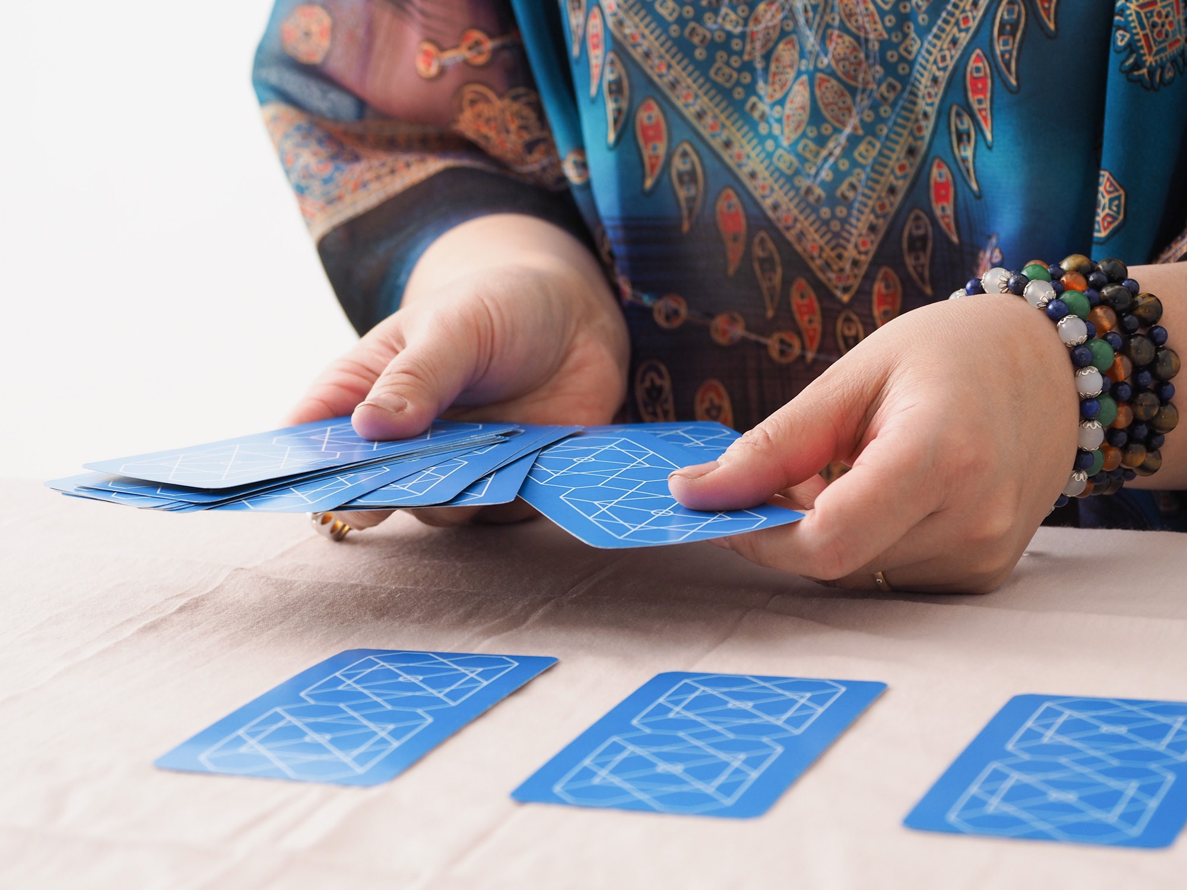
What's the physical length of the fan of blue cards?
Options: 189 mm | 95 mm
189 mm

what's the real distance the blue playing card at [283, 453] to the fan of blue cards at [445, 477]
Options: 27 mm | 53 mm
53 mm

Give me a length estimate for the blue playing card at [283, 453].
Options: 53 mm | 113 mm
113 mm

